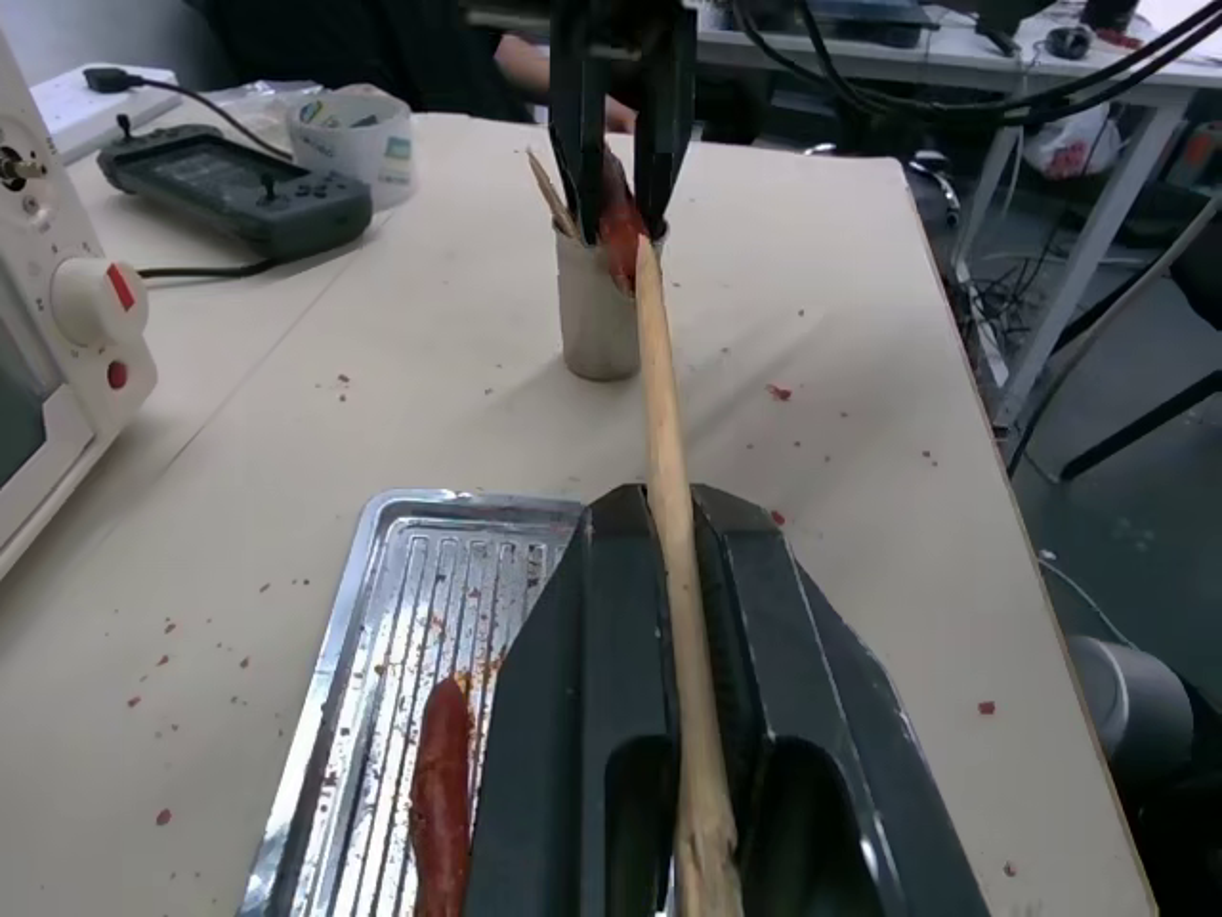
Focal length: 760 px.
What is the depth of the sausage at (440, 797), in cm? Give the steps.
True span ≈ 1.7 cm
Opposite edges: (411, 797), (466, 797)
Span in pixels = 466 - 411 = 55 px
Distance from the camera = focal length * true span / span in pixels = 760 * 1.7 / 55 = 23.5 cm
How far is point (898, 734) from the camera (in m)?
0.060
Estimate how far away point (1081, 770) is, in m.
0.255
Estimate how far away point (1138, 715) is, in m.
0.395
